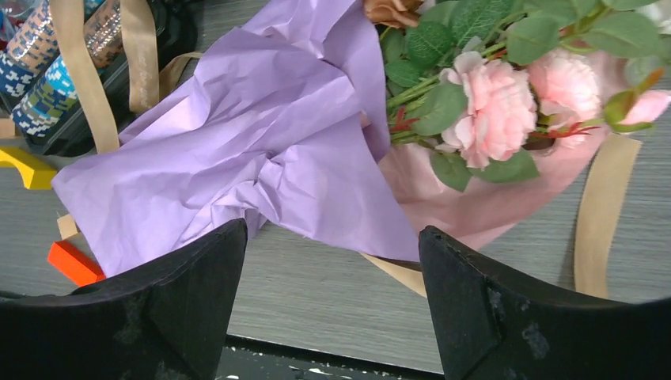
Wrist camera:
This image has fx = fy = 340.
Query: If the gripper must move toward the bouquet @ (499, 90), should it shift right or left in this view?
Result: right
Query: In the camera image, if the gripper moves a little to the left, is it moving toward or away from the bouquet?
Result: away from
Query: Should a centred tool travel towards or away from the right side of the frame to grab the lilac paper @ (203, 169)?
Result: away from
